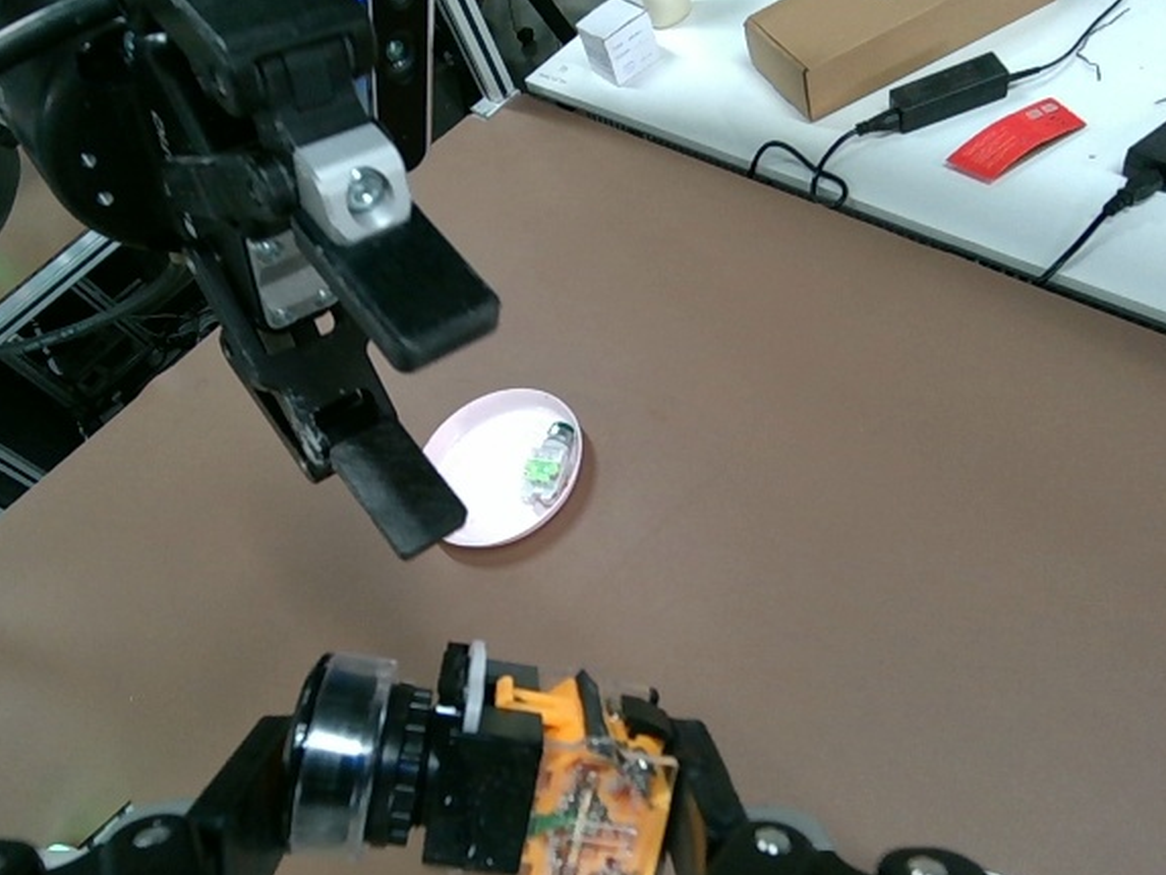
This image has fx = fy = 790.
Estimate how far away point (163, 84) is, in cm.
20.4
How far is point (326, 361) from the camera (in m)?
0.279
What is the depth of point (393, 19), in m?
0.230
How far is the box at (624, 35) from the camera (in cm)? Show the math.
True size ≈ 9.6 cm
Opposite edges: (589, 59), (648, 20)
Size in pixels = sqrt((648 - 589)^2 + (59 - 20)^2) = 71 px
Depth = focal length * true size / size in pixels = 790 * 9.6 / 71 = 106.8 cm
